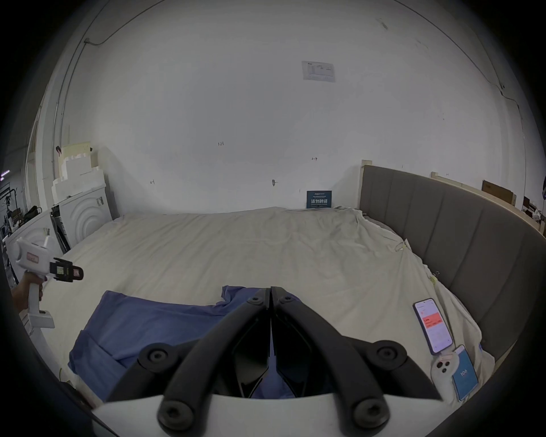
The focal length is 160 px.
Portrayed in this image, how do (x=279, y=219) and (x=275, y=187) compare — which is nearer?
(x=279, y=219)

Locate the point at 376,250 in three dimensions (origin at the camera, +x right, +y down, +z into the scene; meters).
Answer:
(0.388, 0.118, 0.524)

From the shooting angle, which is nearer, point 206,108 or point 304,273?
point 304,273

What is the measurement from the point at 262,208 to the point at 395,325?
0.986 m

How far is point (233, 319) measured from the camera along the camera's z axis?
0.219ft

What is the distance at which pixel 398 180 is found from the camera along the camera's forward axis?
552mm

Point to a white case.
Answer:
[442, 372]

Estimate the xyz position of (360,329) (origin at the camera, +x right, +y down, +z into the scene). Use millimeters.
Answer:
(192, 246, 269)

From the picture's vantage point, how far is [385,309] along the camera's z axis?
29.6cm

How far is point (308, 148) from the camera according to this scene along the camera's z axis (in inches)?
37.86

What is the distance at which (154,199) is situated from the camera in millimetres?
1106

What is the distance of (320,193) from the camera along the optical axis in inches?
41.89

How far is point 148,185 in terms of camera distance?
106.6cm

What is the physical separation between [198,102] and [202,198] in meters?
0.694

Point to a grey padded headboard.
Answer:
(460,236)

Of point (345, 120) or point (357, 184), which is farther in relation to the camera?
point (357, 184)

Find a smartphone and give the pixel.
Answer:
(433,324)

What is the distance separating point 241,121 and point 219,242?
76.7 cm

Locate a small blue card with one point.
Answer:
(465, 377)

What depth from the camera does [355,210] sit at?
0.891 metres

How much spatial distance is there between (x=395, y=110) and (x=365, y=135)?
38.1cm
